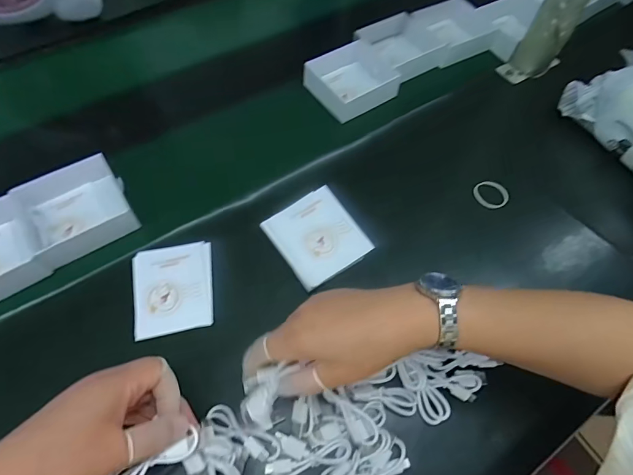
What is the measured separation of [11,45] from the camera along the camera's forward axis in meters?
0.631

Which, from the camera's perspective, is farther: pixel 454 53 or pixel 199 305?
pixel 454 53

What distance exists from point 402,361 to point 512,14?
0.586 metres

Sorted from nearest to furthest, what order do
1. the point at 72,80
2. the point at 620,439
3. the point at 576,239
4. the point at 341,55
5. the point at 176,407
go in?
1. the point at 620,439
2. the point at 176,407
3. the point at 576,239
4. the point at 341,55
5. the point at 72,80

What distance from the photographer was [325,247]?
40.9cm

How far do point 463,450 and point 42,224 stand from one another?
1.616 feet

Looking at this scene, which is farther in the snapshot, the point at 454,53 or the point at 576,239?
the point at 454,53

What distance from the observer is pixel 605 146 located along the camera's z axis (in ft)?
1.633

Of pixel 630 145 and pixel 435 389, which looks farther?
pixel 630 145

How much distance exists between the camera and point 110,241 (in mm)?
439

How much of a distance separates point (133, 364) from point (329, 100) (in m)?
0.406

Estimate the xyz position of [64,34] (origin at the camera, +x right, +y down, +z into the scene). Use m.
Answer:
(-0.422, -0.340, 0.650)

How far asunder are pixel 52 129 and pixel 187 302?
582mm

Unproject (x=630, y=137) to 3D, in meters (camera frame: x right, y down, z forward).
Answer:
(0.379, -0.120, 0.469)

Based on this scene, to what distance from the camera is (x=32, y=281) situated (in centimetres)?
41.5

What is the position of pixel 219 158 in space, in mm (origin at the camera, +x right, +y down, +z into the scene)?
(-132, -109, 532)

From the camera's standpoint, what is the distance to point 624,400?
23.8cm

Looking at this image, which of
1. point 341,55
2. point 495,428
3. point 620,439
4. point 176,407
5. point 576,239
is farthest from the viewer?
point 341,55

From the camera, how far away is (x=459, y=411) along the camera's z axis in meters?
0.359

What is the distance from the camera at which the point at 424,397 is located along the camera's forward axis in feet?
1.169

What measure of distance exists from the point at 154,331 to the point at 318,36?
753 mm

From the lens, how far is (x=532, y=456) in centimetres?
34.6

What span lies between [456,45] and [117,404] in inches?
24.16
